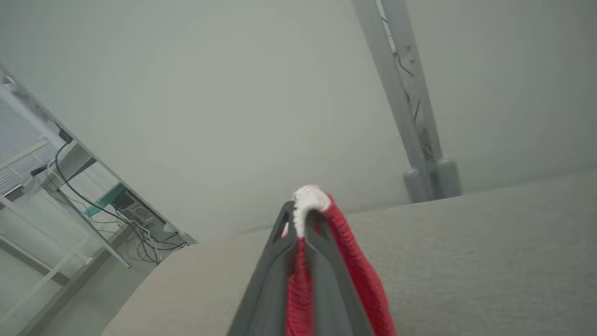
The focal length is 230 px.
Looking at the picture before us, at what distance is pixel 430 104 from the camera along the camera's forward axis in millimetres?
453

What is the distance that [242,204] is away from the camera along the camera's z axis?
797 mm

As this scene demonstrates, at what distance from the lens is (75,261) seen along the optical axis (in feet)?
6.11

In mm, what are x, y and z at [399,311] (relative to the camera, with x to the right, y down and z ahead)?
(91, 113, 206)

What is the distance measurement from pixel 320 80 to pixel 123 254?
81.33 inches

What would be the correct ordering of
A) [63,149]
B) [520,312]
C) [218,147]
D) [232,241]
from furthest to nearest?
[63,149] > [218,147] > [232,241] > [520,312]

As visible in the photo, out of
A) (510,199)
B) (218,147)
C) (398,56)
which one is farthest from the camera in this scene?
(218,147)

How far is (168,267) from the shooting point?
543mm

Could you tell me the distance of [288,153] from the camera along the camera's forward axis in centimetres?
60.8

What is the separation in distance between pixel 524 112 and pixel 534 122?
0.03 meters

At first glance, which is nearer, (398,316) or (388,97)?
(398,316)

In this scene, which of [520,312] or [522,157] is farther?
[522,157]

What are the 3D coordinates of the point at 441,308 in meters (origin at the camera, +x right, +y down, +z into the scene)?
(0.121, 0.104, 0.192)

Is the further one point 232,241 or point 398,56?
point 232,241

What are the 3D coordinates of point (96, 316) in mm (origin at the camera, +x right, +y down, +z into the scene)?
(-1265, 816, 1385)

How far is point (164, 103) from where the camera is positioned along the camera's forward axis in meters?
0.61

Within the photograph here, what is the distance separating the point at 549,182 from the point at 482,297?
16.8cm

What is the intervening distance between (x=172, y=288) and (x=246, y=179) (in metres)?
0.36

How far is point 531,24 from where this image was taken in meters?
0.33

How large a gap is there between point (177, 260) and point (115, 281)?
156.5 centimetres

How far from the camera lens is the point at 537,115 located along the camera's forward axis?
407mm

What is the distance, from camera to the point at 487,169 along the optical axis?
1.646 feet

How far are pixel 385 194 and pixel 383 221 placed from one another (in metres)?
0.32
